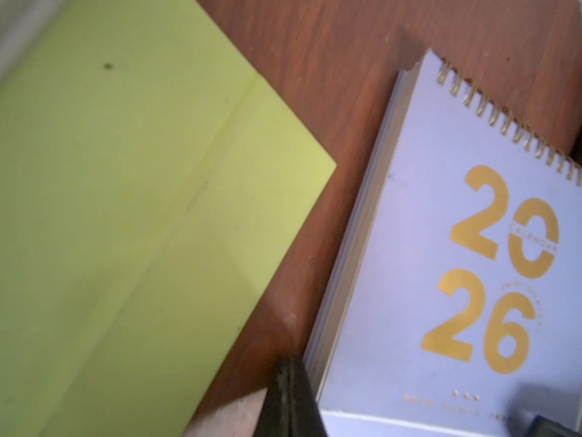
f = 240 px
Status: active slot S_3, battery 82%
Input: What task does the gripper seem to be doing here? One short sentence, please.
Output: It seems to be reaching for or handling the calendar, though the exact task isn't clear.
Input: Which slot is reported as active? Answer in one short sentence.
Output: The active slot is S_3.
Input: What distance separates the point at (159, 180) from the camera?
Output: About 6.6 cm.
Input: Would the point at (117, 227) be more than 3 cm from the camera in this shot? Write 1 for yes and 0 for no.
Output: 1
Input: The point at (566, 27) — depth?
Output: About 18.8 cm.
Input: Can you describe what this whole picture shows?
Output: A pale lavender spiral-bound 2026 calendar with gold numerals lies on a reddish-brown wooden surface. A flat yellow-green item, like a folder or card, covers much of the left side. Dark gripper tips poke in at the bottom edge.
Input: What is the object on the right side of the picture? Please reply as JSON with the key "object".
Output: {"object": "spiral-bound 2026 calendar"}
